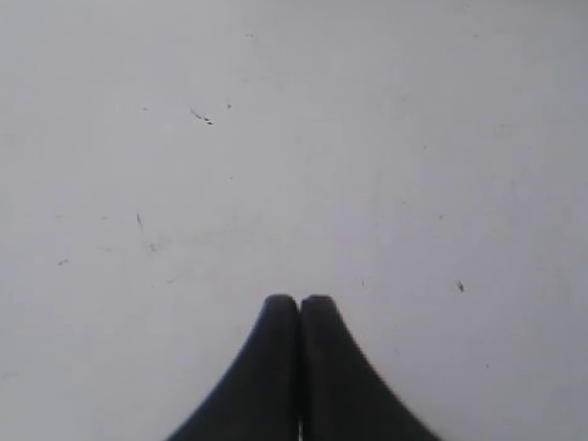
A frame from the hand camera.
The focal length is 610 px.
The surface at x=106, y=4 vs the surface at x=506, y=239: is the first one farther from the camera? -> yes
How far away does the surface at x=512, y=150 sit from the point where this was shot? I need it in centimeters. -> 31.2cm
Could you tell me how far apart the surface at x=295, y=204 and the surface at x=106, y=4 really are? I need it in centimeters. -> 19.2cm
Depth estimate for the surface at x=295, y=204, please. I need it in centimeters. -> 27.7cm
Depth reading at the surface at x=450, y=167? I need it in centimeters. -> 30.0cm
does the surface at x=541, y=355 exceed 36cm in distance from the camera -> no
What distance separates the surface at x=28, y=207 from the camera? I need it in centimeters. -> 26.4cm
